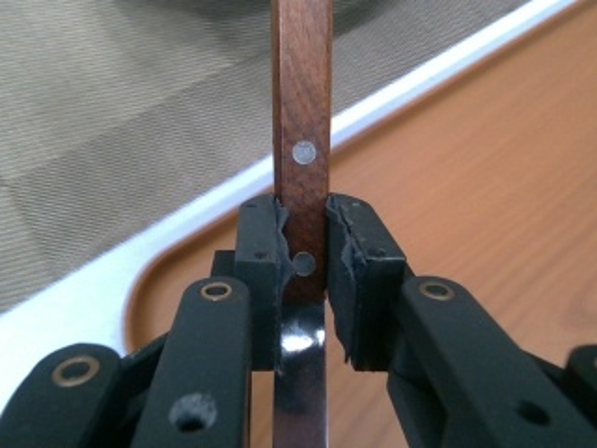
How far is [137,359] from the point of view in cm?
6.6

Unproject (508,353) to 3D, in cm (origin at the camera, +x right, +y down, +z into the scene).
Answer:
(3.0, 1.9, 6.0)

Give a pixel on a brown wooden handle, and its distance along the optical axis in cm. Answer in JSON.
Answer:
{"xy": [299, 122], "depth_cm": 9.6}

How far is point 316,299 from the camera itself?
0.10 m

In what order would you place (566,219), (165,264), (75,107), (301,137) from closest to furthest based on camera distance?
1. (301,137)
2. (165,264)
3. (75,107)
4. (566,219)

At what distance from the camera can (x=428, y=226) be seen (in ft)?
0.63

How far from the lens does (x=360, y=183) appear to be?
0.633ft

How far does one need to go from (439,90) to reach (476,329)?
17.0 centimetres

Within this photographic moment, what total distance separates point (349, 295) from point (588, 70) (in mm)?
230

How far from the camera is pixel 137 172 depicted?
18.0 centimetres

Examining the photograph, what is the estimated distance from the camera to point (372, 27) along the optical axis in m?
0.22

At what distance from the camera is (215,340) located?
6.0 cm

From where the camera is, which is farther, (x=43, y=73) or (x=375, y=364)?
(x=43, y=73)

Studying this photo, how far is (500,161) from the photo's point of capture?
20.8 centimetres

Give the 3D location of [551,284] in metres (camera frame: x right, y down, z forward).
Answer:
(0.115, 0.028, 0.195)

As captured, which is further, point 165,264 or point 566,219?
point 566,219

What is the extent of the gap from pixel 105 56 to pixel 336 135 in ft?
0.40

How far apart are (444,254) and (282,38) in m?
0.13
